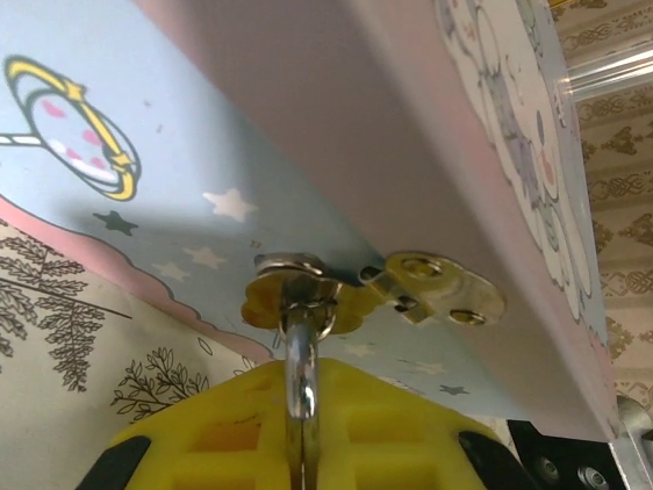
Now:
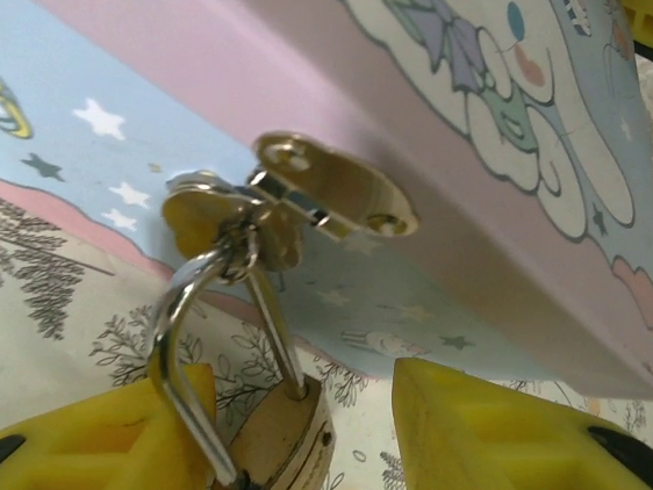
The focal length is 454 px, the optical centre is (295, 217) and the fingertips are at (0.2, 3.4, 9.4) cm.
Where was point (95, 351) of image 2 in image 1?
[116, 399]
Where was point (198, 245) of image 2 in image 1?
[257, 307]
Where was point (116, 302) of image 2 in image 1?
[131, 347]
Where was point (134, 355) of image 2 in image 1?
[151, 400]
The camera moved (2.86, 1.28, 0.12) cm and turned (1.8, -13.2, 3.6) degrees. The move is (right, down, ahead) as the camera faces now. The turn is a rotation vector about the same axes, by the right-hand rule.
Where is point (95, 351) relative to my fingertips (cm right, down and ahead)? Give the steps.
Match in image 1: (116, 399)
Lens distortion: small
With the camera's turn undone = (116, 399) rotated by (-1.8, 13.2, -3.6) degrees = (238, 412)
Disparity in x = 238 - 95 = 143 px
Pixels from centre = 238 - 295 = -57 px
Depth = (focal length * move right - pixels from centre * move ahead) / disparity = (454 * 2.86 - (-57) * 0.12) / 143 = (1298.44 - (-6.84)) / 143 = 1305.28 / 143 = 9.1 cm
Right of the camera = (x - centre x) * depth / focal length = (95 - 295) * 9.1 / 454 = -4.0 cm
Down from the camera = (y - centre y) * depth / focal length = (351 - 217) * 9.1 / 454 = 2.7 cm
From the fingertips = (right, down, depth) - fingertips = (-4.0, 2.7, 9.1) - (0.2, 3.4, 9.4) = (-4.2, -0.7, -0.3) cm
Between the fingers? maybe
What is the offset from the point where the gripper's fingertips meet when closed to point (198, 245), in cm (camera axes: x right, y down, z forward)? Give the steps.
Match in image 1: (257, 307)
Lens distortion: small
With the camera's turn undone = (257, 307) rotated by (-1.8, 13.2, -3.6) degrees = (369, 322)
Disparity in x = 369 - 198 = 171 px
Pixels from centre = 369 - 295 = 74 px
Depth = (focal length * move right - pixels from centre * move ahead) / disparity = (454 * 2.86 - 74 * 0.12) / 171 = (1298.44 - 8.88) / 171 = 1289.56 / 171 = 7.5 cm
Right of the camera = (x - centre x) * depth / focal length = (198 - 295) * 7.5 / 454 = -1.6 cm
Down from the camera = (y - centre y) * depth / focal length = (245 - 217) * 7.5 / 454 = 0.5 cm
From the fingertips = (right, down, depth) - fingertips = (-1.6, 0.5, 7.5) - (0.2, 3.4, 9.4) = (-1.8, -2.9, -1.9) cm
Between the fingers? no
